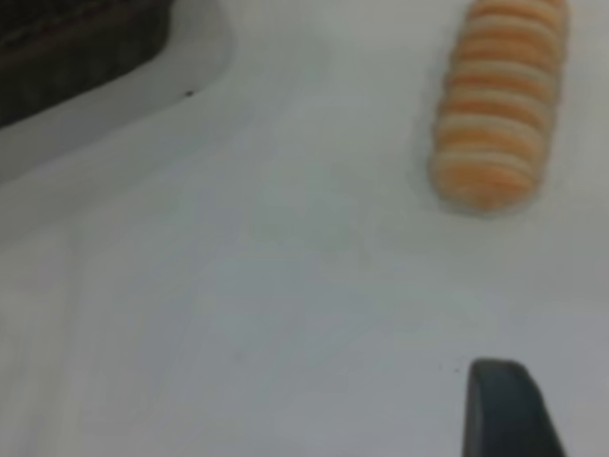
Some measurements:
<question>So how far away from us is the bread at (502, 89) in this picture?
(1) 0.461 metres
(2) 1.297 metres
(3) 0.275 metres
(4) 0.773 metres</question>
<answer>(1)</answer>
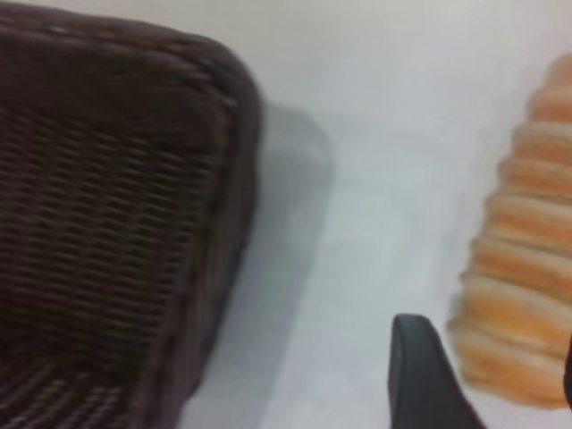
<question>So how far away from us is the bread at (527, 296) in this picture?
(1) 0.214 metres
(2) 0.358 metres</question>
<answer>(1)</answer>
